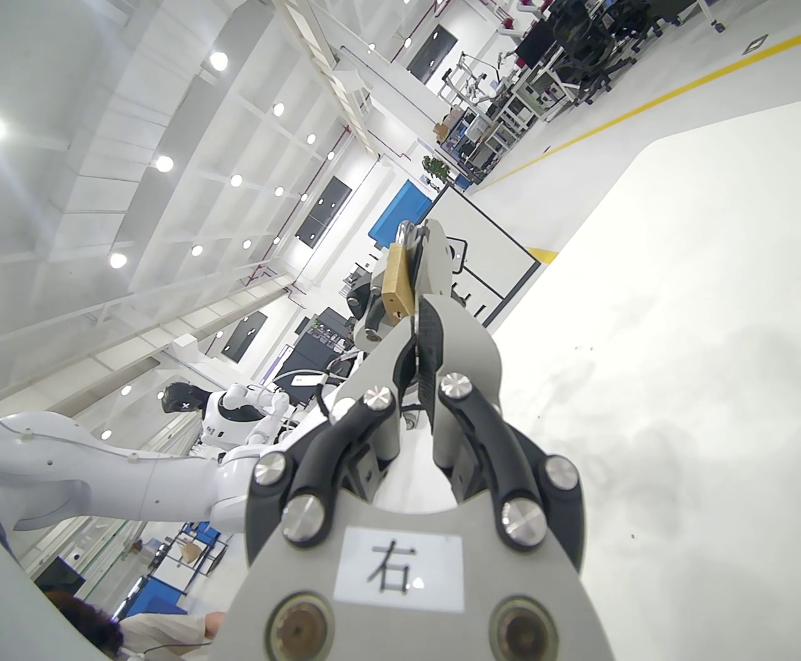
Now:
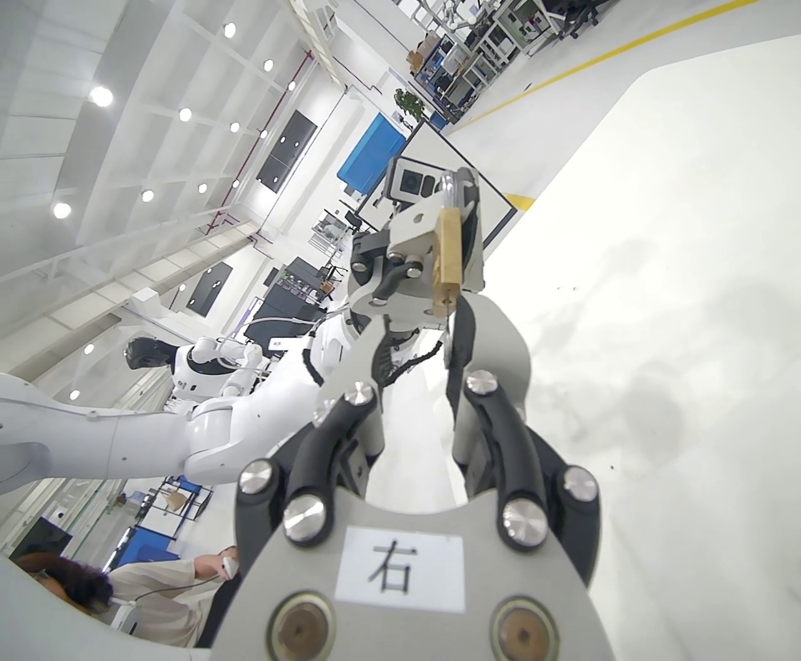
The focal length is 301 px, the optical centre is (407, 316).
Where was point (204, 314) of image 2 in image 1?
[237, 360]
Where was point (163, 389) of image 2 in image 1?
[190, 434]
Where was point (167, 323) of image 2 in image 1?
[202, 369]
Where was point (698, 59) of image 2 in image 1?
[701, 130]
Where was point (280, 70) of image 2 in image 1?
[321, 142]
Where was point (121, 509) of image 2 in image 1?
[136, 556]
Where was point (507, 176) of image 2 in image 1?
[531, 231]
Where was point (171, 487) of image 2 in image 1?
[187, 538]
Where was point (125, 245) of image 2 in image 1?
[172, 294]
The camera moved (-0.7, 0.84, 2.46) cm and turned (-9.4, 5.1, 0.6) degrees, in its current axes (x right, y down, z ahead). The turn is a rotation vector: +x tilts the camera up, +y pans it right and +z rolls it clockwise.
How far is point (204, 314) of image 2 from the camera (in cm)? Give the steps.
Match in image 1: (237, 360)
Lens distortion: too large to triangulate
Depth by eye ≈ 571.0 cm
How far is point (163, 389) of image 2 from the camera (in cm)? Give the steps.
Match in image 1: (190, 434)
Lens distortion: too large to triangulate
Depth by eye ≈ 458.9 cm
